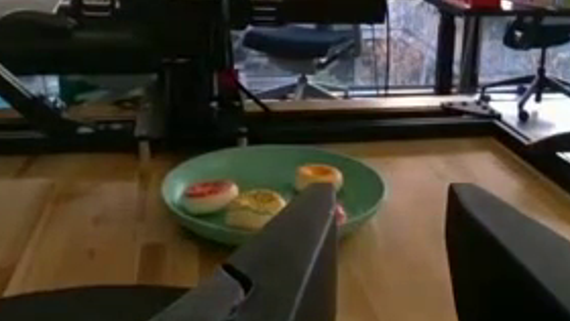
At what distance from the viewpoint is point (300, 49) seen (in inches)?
117.09

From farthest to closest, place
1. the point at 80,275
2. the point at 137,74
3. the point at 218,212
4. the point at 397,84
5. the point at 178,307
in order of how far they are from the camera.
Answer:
the point at 397,84 > the point at 137,74 > the point at 218,212 > the point at 80,275 > the point at 178,307

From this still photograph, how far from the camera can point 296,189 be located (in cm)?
63.0

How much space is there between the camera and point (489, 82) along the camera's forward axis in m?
3.39

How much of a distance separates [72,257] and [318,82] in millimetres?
2725

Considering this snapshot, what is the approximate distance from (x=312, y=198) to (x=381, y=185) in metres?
0.49

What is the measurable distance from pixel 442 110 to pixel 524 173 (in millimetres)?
184

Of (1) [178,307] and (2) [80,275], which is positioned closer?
(1) [178,307]

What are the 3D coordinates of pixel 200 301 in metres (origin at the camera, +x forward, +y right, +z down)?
(0.068, -0.008, 0.014)

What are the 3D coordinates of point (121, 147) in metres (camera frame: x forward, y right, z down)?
(0.740, -0.178, -0.016)

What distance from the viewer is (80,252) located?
1.717 feet

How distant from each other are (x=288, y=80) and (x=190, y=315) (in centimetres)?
311.3

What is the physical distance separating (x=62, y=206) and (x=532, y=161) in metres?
0.47

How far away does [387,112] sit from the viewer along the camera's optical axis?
82.8 centimetres

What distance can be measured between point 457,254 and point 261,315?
0.04 metres

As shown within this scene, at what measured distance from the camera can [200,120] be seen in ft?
2.44

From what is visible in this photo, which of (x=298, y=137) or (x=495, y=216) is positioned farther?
(x=298, y=137)

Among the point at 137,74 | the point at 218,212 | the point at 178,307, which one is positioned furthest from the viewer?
the point at 137,74

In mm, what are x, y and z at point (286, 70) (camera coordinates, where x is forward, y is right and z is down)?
(3069, 10, -425)

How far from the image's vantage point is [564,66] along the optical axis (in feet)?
11.19

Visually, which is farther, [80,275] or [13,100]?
[13,100]

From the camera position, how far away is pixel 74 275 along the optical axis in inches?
19.33

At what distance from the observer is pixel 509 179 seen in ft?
2.15
